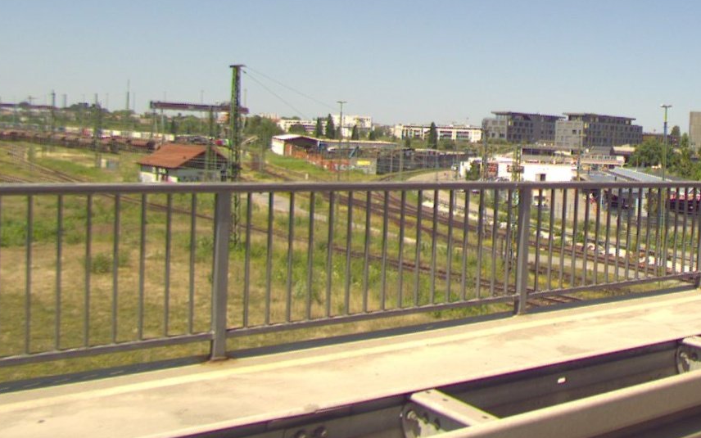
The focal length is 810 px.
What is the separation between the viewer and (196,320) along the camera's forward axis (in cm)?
4283

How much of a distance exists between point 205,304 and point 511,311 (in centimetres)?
1655

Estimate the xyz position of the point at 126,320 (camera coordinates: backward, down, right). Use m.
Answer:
(-43.04, 4.69, -10.66)

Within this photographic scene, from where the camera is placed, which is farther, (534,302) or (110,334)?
(534,302)

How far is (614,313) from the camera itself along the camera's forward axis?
45.2 m

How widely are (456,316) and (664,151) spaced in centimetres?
2092

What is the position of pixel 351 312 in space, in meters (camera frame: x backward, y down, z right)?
(-44.58, 4.78, 0.22)

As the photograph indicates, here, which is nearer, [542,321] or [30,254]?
[542,321]

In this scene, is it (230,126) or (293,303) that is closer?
(293,303)

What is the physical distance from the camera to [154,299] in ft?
158

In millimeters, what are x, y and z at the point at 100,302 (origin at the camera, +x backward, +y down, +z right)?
(-47379, 4199, -13091)

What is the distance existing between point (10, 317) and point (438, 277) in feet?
87.8

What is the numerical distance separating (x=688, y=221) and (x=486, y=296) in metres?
39.4

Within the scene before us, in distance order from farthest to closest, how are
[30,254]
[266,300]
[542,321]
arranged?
[30,254], [266,300], [542,321]

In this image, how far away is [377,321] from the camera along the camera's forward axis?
41871 millimetres

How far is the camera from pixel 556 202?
6203mm

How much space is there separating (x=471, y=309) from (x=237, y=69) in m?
29.0

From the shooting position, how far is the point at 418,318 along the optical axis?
1674 inches

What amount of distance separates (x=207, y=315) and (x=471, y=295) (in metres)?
13.8

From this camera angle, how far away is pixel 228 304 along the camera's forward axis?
155 ft

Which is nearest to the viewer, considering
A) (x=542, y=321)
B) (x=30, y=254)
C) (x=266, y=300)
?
(x=542, y=321)

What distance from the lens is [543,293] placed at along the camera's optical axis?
53.0 metres

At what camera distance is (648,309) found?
158 ft
